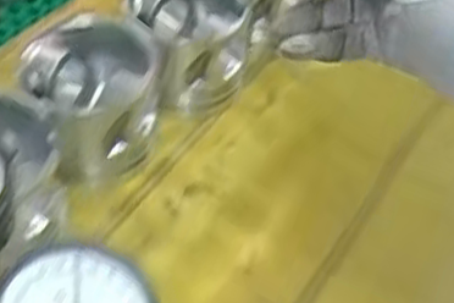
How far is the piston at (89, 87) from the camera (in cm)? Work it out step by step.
Edges: (89, 12), (89, 181)
Physical span ≈ 11.4 cm
Span in the image = 181 − 12 = 169 px
Focal length ≈ 890 px
Distance = focal length × physical span / span in the image = 890 × 11.4 / 169 = 60.0 cm
